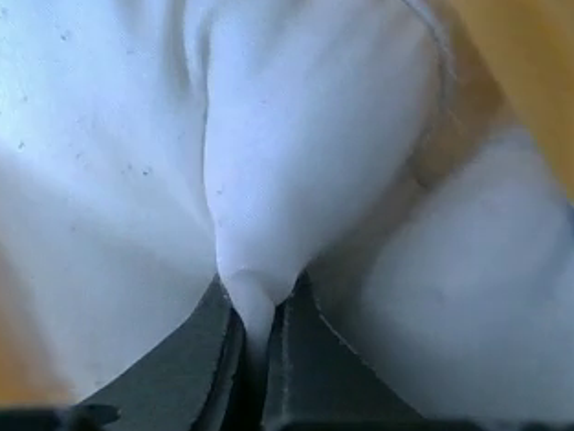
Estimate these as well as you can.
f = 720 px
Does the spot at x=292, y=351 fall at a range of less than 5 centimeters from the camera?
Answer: no
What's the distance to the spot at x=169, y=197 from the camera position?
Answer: 15 centimeters
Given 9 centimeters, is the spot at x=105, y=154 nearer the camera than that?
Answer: no
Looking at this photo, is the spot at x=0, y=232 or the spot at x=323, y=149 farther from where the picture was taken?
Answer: the spot at x=0, y=232
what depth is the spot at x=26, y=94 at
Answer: 15 centimeters
